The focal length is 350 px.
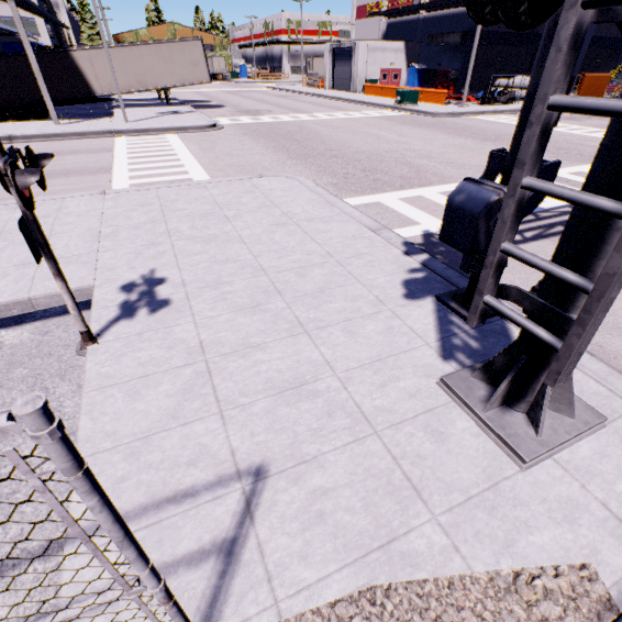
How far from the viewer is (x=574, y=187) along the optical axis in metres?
10.7

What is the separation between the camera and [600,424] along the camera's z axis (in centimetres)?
321

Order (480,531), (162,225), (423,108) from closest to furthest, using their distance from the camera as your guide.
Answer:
(480,531), (162,225), (423,108)

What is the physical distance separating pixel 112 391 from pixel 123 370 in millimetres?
305

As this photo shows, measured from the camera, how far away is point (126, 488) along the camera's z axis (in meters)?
2.82

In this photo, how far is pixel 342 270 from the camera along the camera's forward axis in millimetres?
5776

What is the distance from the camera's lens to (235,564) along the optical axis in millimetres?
2372

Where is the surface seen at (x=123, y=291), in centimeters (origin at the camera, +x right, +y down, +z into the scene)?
(-277, -28, 528)

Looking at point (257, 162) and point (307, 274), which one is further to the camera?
point (257, 162)

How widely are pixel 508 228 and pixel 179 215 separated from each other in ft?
23.1

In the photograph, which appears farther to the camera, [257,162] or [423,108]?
[423,108]

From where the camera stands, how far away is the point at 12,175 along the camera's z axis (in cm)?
287

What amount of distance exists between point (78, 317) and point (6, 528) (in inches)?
82.4

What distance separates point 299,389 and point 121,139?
18.9 m

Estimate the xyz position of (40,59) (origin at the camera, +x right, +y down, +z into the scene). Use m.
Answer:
(-17.56, -16.28, 23.45)

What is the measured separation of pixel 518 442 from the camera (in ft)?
9.84

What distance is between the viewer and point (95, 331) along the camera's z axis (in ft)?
14.8

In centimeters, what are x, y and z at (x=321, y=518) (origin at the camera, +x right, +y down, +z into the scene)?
(8, 155, 261)

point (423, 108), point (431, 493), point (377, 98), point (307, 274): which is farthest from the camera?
point (377, 98)

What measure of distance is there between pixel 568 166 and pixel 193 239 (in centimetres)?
1382

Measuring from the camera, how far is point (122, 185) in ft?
35.7

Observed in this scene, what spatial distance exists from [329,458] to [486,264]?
2.07m

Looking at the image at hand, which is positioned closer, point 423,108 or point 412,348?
point 412,348
